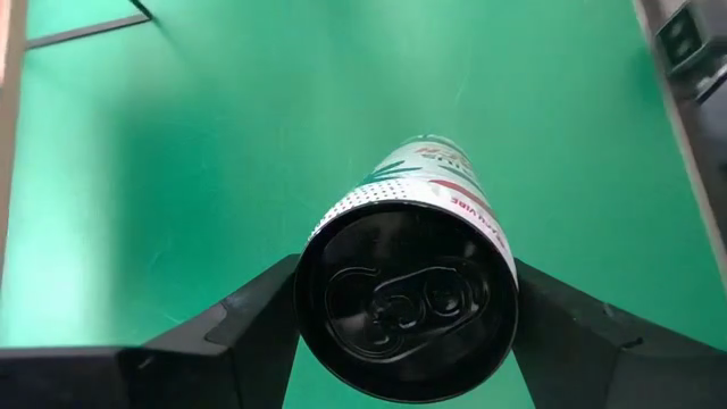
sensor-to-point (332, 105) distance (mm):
383
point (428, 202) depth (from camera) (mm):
77
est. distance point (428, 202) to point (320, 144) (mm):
311
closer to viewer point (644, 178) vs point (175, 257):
point (644, 178)
